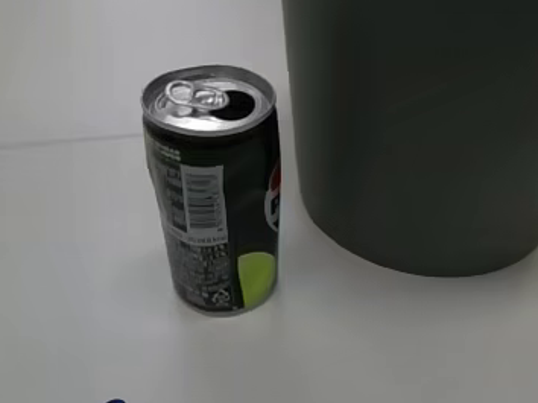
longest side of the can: 113 millimeters
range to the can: 224 millimeters
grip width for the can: 51 millimeters
